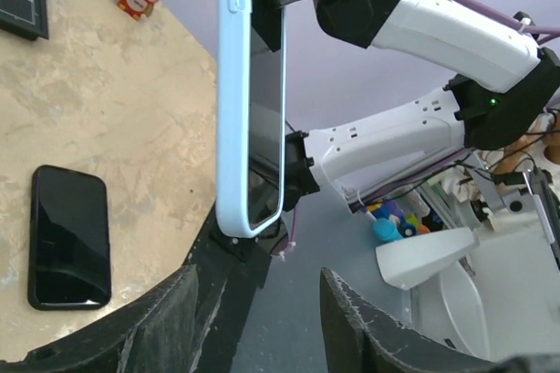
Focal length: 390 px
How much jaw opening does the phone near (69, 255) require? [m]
0.073 metres or so.
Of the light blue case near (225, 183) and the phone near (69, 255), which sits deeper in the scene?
I think the phone.
